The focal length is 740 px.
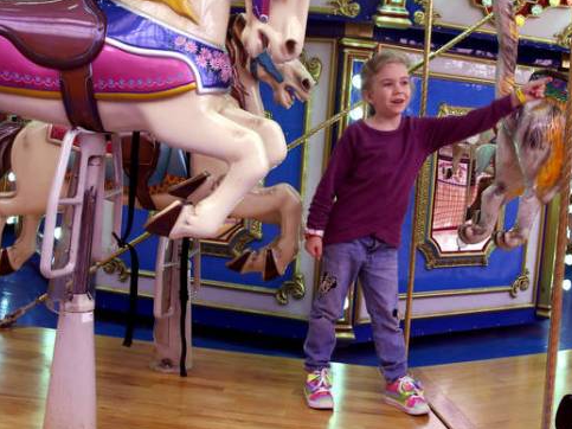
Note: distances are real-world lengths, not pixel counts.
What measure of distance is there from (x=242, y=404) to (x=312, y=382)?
0.26 m

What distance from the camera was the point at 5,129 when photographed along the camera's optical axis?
3.45 metres

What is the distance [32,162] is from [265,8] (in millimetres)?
1415

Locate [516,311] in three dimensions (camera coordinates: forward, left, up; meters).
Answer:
(4.67, -1.47, -0.62)

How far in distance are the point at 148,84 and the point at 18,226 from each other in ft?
6.31

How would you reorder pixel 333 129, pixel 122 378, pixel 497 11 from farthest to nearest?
pixel 333 129 > pixel 122 378 > pixel 497 11

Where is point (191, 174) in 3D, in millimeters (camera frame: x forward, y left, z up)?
(3050, 375, 163)

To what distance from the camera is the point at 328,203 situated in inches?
105

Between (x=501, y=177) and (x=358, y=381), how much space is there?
1.03 meters

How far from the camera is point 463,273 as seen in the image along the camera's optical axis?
4.42m

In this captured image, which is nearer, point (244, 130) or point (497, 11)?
point (244, 130)

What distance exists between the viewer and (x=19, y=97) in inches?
83.1

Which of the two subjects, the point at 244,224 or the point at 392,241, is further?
the point at 244,224

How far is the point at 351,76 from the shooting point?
3.88m

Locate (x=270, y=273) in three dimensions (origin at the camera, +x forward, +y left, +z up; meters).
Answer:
(2.78, 0.05, -0.21)

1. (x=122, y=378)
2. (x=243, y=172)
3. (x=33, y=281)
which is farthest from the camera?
(x=33, y=281)

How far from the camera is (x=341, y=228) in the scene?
2.69 m

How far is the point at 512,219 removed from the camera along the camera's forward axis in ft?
15.1

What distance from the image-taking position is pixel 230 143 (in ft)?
6.59

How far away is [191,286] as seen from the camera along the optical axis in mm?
3368

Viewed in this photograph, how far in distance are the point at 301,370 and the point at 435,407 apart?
25.2 inches

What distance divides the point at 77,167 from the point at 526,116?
4.92 ft

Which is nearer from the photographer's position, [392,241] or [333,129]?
[392,241]
